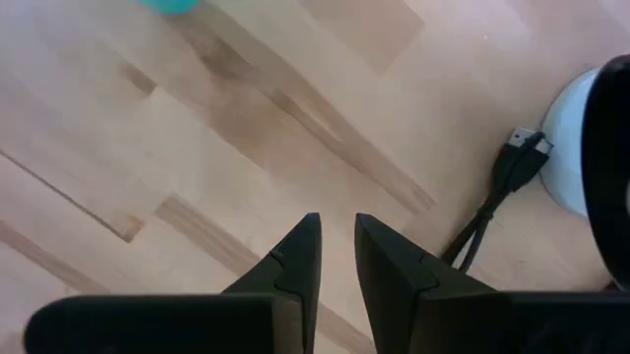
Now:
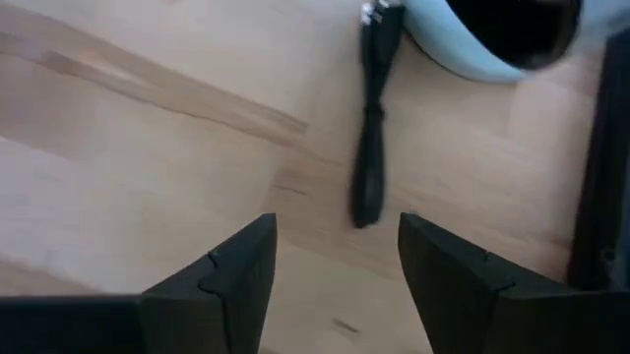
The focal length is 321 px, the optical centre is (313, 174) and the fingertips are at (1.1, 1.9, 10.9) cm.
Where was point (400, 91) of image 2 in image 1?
[508, 208]
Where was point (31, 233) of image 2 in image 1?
[242, 222]
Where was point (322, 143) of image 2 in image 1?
[439, 220]
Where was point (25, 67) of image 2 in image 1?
[259, 99]
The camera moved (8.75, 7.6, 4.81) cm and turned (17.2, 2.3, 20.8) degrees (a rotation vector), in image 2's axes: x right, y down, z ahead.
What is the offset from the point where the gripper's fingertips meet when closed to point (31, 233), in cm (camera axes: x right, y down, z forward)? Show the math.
Same point in image 1: (242, 222)
Lens distortion: small
Corrected for the turn = (242, 222) rotated by (-17.2, -2.3, -20.8) degrees = (263, 356)
Shift in x = 263 - 31 = 232 px
Pixels from centre = 263 - 313 = -50 px
Depth = (focal length * move right - pixels from centre * move ahead) / shift = (321 * 8.75 - (-50) * 4.81) / 232 = (2808.75 - (-240.5)) / 232 = 3049.25 / 232 = 13.1 cm
Right of the camera ~ -11.7 cm
Down from the camera ~ 2.5 cm
Offset = (right, down, depth) - fingertips = (-11.7, 2.5, 13.1) - (1.1, 1.9, 10.9) = (-12.8, 0.6, 2.2) cm
Is that point where the fingertips would close? no
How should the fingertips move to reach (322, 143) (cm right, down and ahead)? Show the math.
Same point in image 1: (439, 220)
Lens distortion: small
Corrected for the turn = (439, 220) rotated by (-17.2, -2.3, -20.8) degrees = (459, 272)
Shift in x = 459 - 322 = 137 px
Pixels from centre = 459 - 313 = 146 px
Depth = (focal length * move right - pixels from centre * move ahead) / shift = (321 * 8.75 - 146 * 4.81) / 137 = (2808.75 - 702.26) / 137 = 2106.49 / 137 = 15.4 cm
Right of the camera = (x - centre x) * depth / focal length = (322 - 313) * 15.4 / 321 = 0.4 cm
Down from the camera = (y - centre y) * depth / focal length = (143 - 174) * 15.4 / 321 = -1.5 cm
Offset = (right, down, depth) - fingertips = (0.4, -1.5, 15.4) - (1.1, 1.9, 10.9) = (-0.7, -3.4, 4.5) cm
Is that point where the fingertips would close? no
